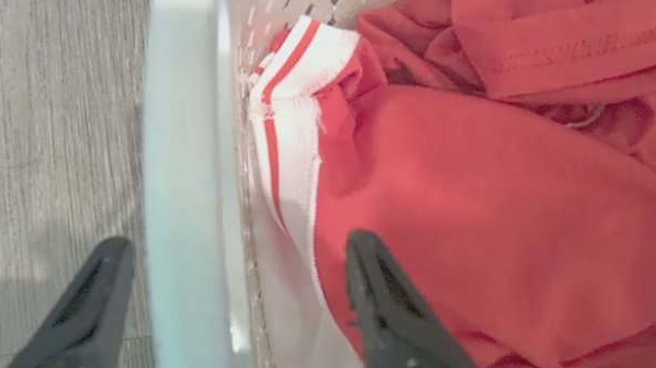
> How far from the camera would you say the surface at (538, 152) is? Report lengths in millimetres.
197 millimeters from the camera.
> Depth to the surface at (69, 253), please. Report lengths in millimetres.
It's about 222 millimeters away.
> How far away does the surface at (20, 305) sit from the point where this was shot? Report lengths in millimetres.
About 215 millimeters from the camera.
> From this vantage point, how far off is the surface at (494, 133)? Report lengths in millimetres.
The surface at (494, 133) sits about 197 millimeters away.
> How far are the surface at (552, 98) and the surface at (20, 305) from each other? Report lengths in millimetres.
Somewhere around 226 millimeters.
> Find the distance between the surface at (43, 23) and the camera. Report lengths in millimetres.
226 millimeters from the camera.
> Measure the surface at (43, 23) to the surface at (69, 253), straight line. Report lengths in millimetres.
approx 104 millimeters
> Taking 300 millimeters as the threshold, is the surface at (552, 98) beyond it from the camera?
No
